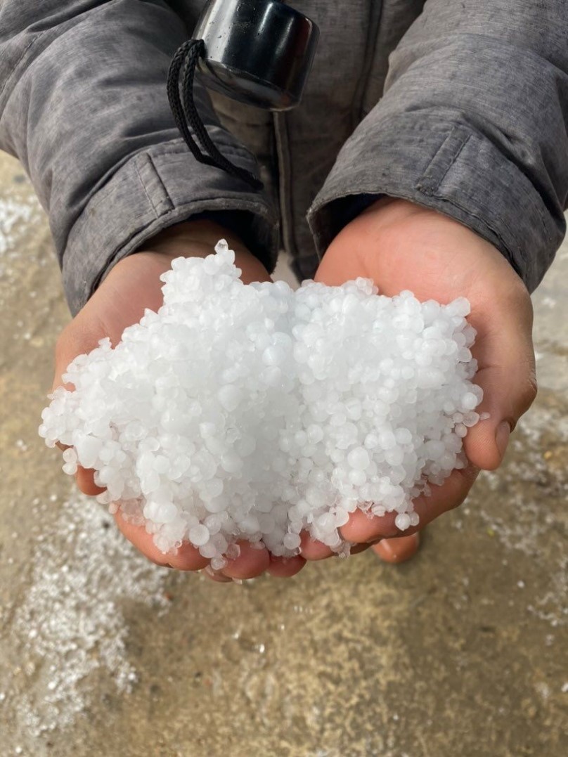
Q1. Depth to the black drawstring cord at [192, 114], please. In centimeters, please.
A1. 37.5cm or so.

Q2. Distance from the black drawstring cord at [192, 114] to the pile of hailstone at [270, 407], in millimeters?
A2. About 111mm, straight-line.

